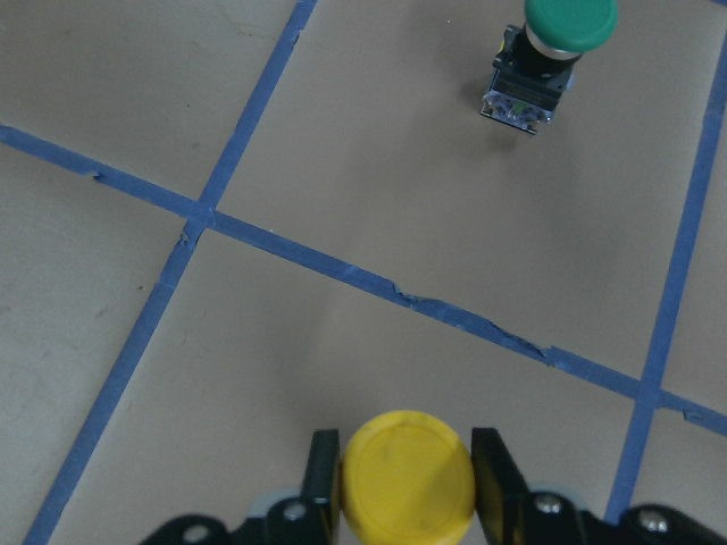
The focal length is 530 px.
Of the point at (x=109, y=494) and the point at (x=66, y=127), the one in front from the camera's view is the point at (x=109, y=494).
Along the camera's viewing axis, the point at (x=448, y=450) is 15 centimetres out.
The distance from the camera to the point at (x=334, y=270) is 26 centimetres.
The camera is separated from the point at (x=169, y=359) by 25 centimetres.
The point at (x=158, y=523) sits 24 centimetres from the camera.
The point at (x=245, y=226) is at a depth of 27 centimetres.
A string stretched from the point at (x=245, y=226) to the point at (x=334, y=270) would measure 5 centimetres.
